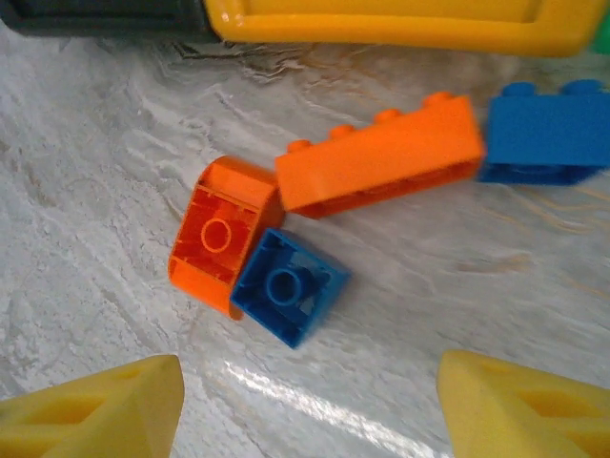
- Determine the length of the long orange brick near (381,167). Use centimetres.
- Around 6.4 centimetres, longest side.
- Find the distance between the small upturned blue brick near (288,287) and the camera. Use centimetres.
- The small upturned blue brick near (288,287) sits about 14.0 centimetres away.
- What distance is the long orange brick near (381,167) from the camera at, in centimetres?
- Close to 11.5 centimetres.
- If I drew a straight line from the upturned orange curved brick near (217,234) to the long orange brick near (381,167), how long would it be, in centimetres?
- They're about 6.9 centimetres apart.
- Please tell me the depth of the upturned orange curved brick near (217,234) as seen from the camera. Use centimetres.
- Its depth is about 14.6 centimetres.
